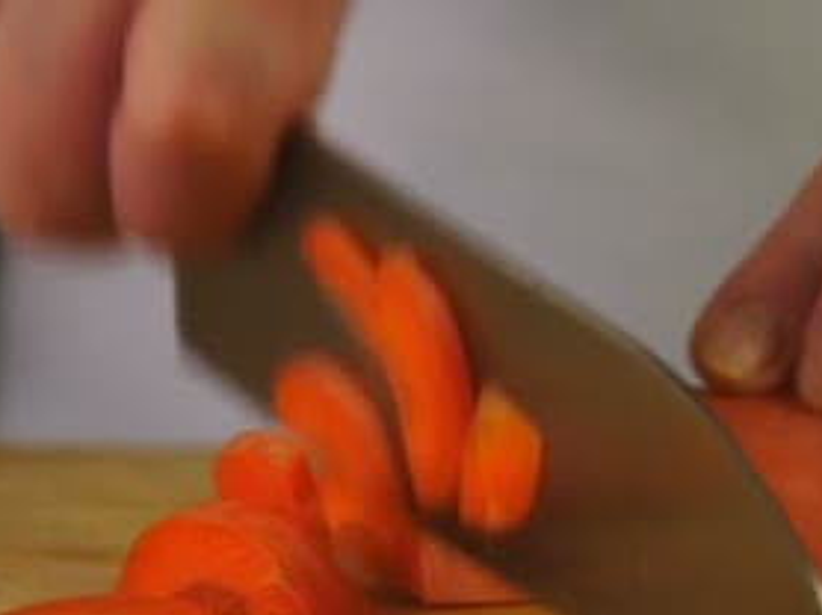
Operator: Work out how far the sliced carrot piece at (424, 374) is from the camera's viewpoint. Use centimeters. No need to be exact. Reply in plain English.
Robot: Looking through the camera, the sliced carrot piece at (424, 374) is about 74 cm away.
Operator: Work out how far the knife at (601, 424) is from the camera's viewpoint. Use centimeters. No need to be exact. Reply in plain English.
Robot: Looking through the camera, the knife at (601, 424) is about 71 cm away.
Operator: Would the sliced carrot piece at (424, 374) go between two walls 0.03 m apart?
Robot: Yes
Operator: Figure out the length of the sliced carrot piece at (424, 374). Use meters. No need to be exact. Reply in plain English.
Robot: The overall length of the sliced carrot piece at (424, 374) works out to 0.05 m.
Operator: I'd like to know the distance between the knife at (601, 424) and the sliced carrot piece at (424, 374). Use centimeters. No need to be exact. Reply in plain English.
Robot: From the knife at (601, 424) to the sliced carrot piece at (424, 374) it is 4 cm.
